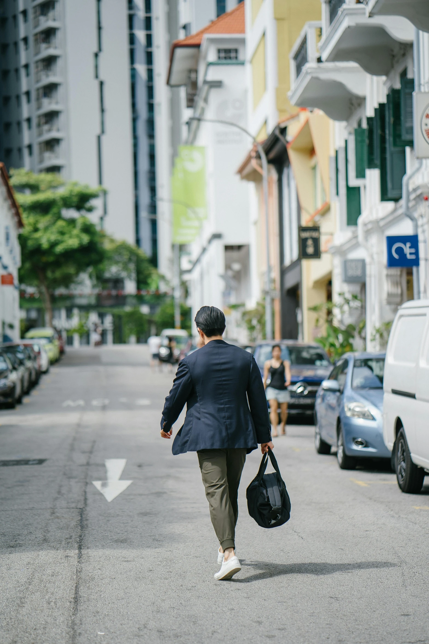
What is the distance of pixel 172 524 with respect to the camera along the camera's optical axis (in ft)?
25.9

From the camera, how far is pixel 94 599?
5.45 metres

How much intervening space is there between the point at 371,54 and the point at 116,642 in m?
16.7

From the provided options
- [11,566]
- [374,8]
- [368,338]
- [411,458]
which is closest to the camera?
[11,566]

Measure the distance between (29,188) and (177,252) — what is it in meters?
14.4

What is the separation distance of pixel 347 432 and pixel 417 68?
7.30 m

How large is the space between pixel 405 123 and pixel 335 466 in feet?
25.2

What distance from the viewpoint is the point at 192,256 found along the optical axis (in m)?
75.9

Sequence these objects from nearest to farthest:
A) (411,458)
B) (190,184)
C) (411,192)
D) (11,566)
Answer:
1. (11,566)
2. (411,458)
3. (411,192)
4. (190,184)

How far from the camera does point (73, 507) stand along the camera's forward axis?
346 inches

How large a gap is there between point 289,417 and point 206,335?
1336 centimetres

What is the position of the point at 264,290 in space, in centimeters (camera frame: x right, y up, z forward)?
(161, 100, 2905)

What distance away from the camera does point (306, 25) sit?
22797 mm

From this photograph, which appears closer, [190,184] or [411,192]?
[411,192]

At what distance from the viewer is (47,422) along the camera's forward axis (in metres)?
18.8

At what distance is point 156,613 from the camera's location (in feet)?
16.9

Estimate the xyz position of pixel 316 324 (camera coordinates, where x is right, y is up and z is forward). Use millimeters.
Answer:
(2905, -74, 25719)

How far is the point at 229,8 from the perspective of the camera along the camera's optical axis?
65875 millimetres

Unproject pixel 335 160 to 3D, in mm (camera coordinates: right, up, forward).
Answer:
(3253, 4321, 24312)

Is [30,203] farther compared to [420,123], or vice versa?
[30,203]

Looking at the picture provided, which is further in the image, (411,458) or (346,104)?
(346,104)

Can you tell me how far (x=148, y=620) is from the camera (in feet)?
16.4

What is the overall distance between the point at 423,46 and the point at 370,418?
9.52 m
